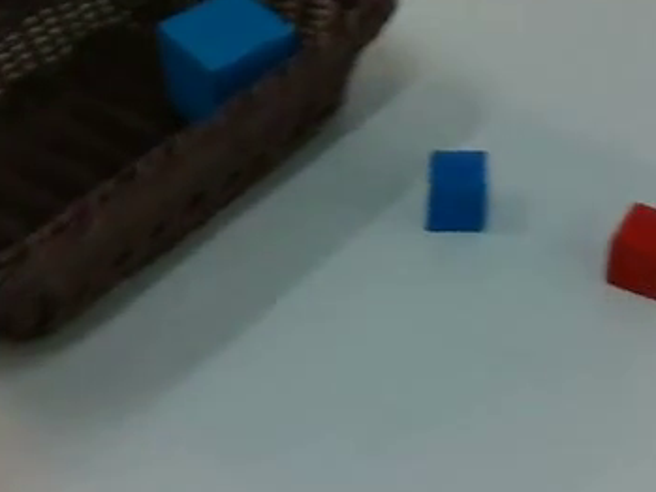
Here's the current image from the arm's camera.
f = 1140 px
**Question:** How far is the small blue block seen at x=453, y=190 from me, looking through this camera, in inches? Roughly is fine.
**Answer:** Approximately 22 in.

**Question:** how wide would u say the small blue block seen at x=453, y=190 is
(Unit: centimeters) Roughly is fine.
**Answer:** Approximately 3 cm.

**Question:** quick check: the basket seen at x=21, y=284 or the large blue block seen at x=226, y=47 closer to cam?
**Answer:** The basket.

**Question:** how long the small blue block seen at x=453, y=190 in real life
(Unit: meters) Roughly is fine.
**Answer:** Approximately 0.04 m.

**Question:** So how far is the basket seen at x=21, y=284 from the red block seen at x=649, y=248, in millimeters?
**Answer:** Approximately 270 mm.

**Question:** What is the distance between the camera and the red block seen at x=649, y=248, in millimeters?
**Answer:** Approximately 515 mm.

